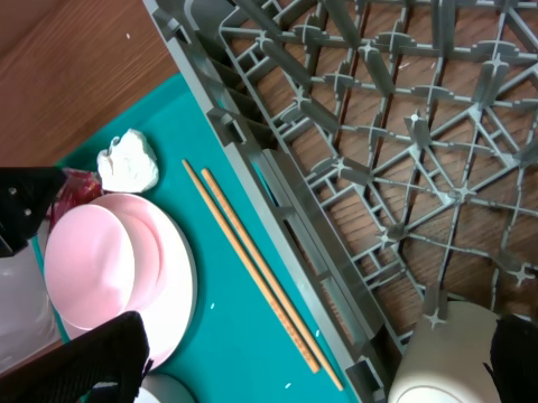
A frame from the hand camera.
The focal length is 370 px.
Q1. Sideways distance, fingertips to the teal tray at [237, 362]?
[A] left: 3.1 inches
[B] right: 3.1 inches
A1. A

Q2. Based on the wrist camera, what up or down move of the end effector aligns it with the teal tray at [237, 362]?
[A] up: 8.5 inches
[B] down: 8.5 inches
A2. B

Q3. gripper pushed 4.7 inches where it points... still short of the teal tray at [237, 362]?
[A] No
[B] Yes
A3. B

